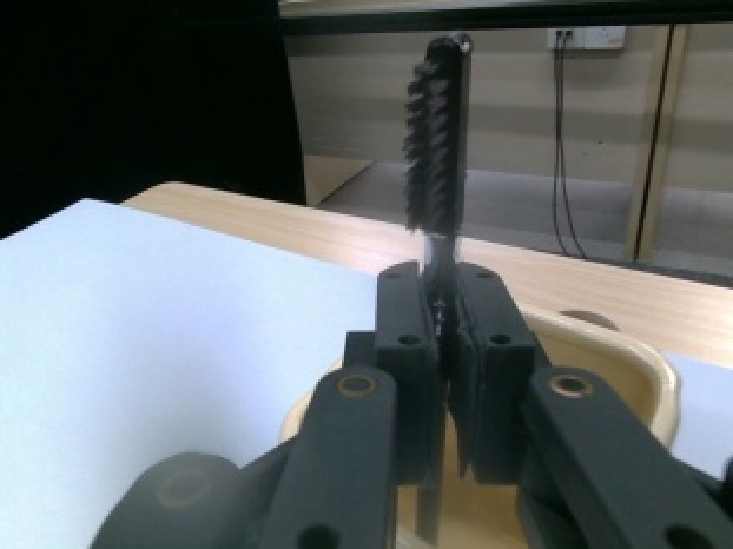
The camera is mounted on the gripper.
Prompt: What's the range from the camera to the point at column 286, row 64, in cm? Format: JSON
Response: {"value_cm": 126.3}

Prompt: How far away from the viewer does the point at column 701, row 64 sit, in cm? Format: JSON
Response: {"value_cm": 108.0}

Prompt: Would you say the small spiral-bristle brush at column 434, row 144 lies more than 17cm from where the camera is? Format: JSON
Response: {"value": false}

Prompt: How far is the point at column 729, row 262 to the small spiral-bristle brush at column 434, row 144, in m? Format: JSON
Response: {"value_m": 1.577}

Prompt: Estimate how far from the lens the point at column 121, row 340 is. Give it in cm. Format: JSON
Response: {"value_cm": 35.6}

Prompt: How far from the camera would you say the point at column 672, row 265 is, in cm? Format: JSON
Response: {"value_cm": 138.5}

